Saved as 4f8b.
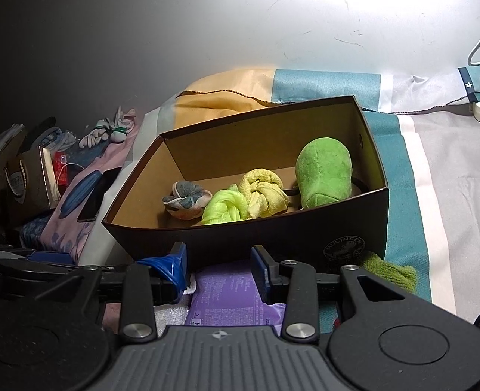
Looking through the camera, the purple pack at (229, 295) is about 0.24 metres away.
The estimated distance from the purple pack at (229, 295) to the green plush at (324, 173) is 0.18 metres.
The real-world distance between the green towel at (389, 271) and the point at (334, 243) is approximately 0.06 metres.
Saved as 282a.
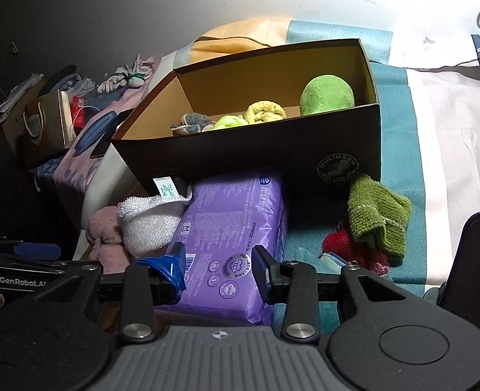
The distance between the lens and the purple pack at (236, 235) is 0.23 metres.
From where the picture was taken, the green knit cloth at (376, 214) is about 0.21 metres away.
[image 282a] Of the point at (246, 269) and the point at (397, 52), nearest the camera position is the point at (246, 269).
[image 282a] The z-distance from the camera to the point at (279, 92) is 0.44 metres.
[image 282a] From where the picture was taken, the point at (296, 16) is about 0.54 metres away.
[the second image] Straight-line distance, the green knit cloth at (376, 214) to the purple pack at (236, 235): 0.12 metres.
